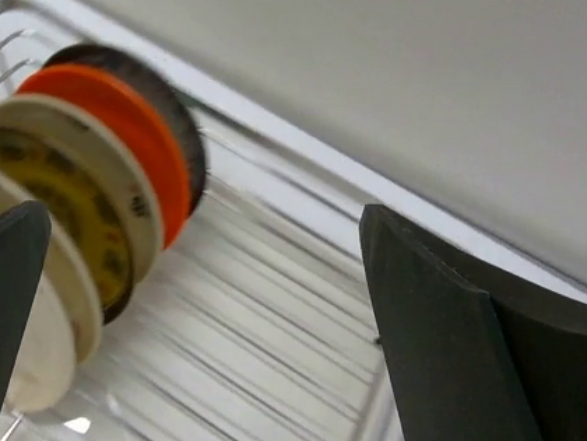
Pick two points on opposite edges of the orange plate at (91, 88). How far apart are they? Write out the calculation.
True size: about 12.6 cm
Edge pixels: (53, 65), (188, 208)
Size in the image = sqrt((188 - 53)^2 + (208 - 65)^2) = 197 px
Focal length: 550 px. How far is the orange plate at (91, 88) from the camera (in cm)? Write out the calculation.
Depth = focal length * true size / size in the image = 550 * 12.6 / 197 = 35.2 cm
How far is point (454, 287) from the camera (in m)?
0.088
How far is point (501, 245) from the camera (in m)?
0.538
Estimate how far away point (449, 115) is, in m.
0.481
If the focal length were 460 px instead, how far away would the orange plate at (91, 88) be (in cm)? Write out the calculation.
Depth = focal length * true size / size in the image = 460 * 12.6 / 197 = 29.4 cm
